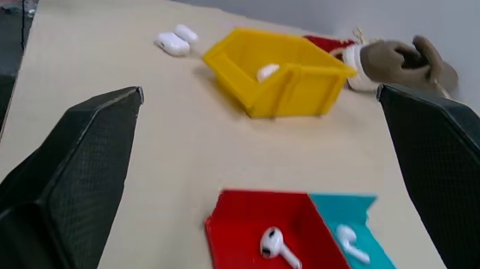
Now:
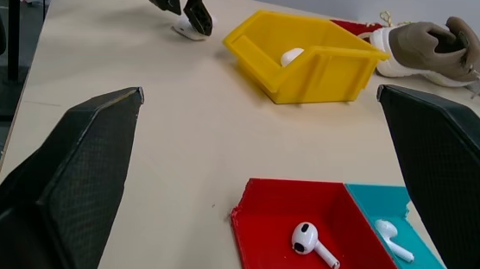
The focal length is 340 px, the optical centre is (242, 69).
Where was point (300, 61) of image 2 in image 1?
[274, 78]
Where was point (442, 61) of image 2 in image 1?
[408, 77]
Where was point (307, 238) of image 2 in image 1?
[274, 243]
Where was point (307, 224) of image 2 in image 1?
[274, 230]
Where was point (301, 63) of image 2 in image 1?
[275, 80]
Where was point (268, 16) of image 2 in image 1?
[245, 34]
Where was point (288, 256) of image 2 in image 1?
[256, 260]
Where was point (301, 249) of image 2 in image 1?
[268, 253]
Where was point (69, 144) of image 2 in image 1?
on the gripper
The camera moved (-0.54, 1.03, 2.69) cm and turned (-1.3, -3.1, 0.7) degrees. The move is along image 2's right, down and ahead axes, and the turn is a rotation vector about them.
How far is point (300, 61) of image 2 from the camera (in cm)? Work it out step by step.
In image 1: (274, 78)
Lens distortion: small
Without the rotation = (274, 78) rotated by (1.3, 3.1, -0.7) degrees = (293, 70)
Parallax in y = 70 - 61 = 9 px, too small to triangulate
Depth by eye ≈ 38.9 cm
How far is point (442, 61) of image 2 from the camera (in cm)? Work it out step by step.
In image 1: (408, 77)
Lens distortion: small
Without the rotation = (408, 77) rotated by (1.3, 3.1, -0.7) degrees = (431, 67)
Parallax in x = 431 - 442 = -11 px
Pixels from centre = 431 - 242 = 189 px
Depth = (focal length * move right - pixels from centre * move ahead) / parallax = (340 * (-0.54) - 189 * 2.69) / (-11) = (-183.6 - 508.41) / (-11) = -692.01 / (-11) = 62.9 cm
